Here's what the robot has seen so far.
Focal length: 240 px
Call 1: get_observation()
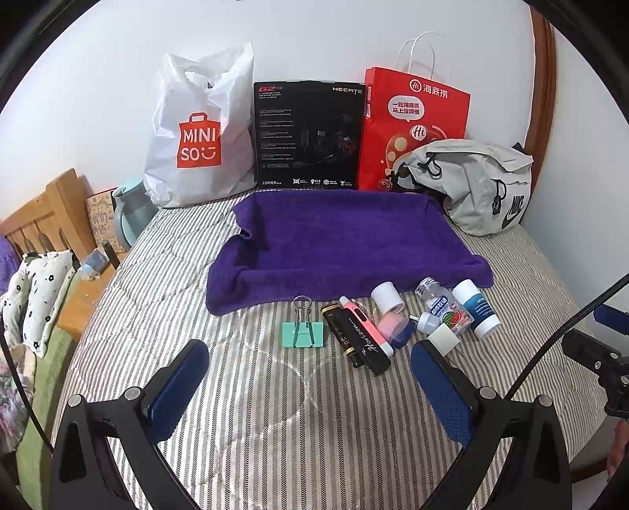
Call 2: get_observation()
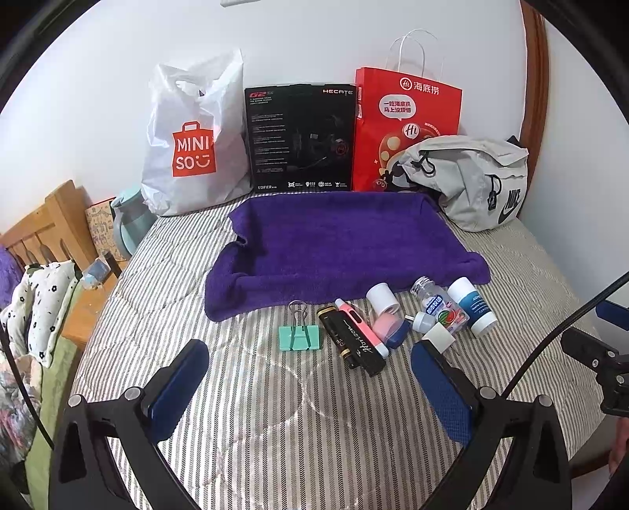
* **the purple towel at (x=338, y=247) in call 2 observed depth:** 14 in
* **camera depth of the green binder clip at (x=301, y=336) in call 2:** 9 in
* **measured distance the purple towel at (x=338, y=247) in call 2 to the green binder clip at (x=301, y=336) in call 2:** 6 in
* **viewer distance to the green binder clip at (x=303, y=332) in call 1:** 9 in
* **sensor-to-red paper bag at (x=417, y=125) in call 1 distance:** 15 in
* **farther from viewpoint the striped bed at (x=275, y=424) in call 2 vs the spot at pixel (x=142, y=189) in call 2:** The spot at pixel (x=142, y=189) in call 2
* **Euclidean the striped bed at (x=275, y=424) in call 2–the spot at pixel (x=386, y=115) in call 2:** 20 in
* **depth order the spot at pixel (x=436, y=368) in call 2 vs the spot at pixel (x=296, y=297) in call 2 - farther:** The spot at pixel (x=296, y=297) in call 2
